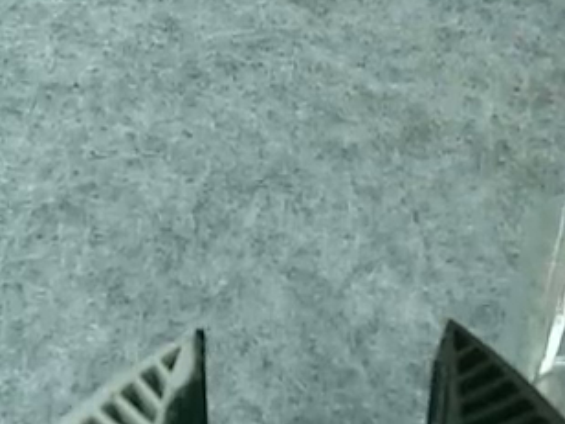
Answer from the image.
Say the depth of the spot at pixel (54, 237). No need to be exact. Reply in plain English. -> About 19 centimetres.
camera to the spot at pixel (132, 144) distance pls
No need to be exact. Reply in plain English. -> Its depth is about 20 centimetres.
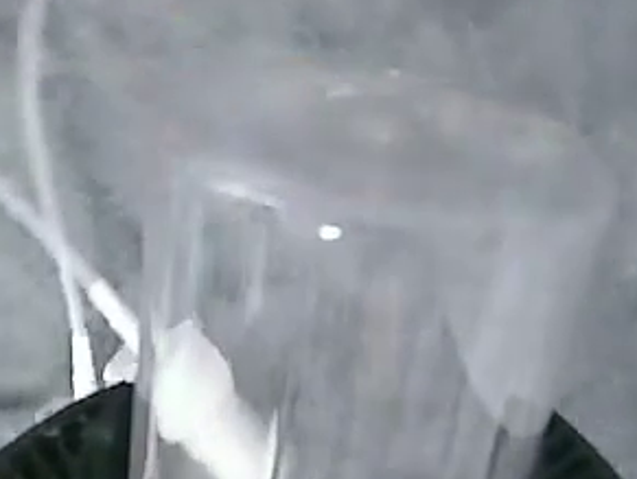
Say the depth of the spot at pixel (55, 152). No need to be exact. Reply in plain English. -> About 22 centimetres.
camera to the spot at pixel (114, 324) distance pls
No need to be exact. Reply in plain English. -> Its depth is about 23 centimetres.
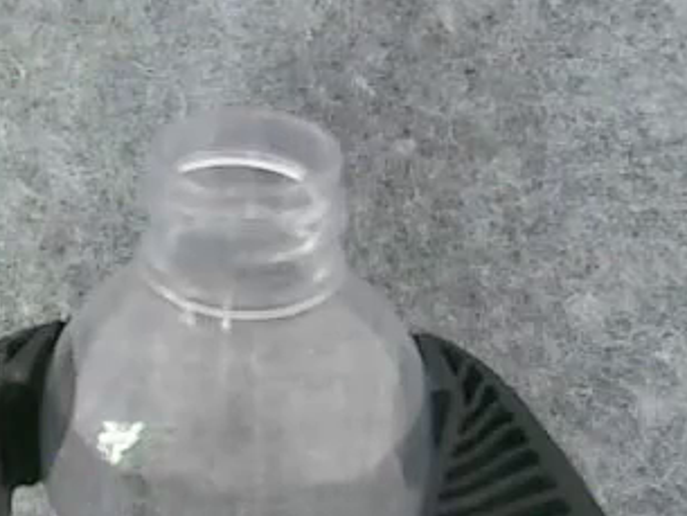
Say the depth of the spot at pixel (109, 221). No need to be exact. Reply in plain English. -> About 23 centimetres.
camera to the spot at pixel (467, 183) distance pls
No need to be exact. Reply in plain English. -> Its depth is about 24 centimetres.
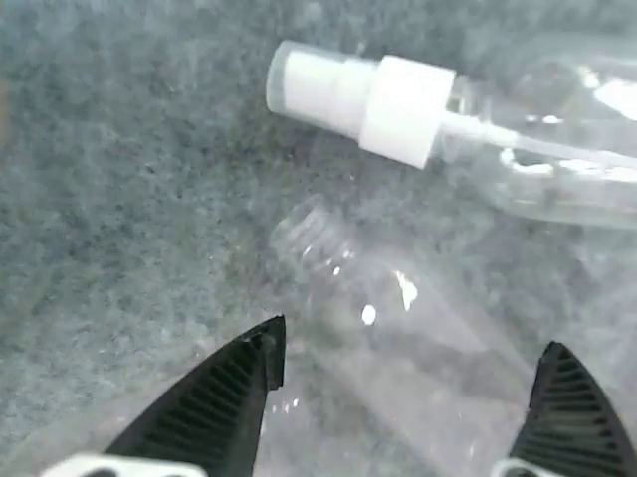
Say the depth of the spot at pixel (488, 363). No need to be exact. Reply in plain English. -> About 16 centimetres.
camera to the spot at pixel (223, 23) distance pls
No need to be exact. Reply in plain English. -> Its depth is about 11 centimetres.
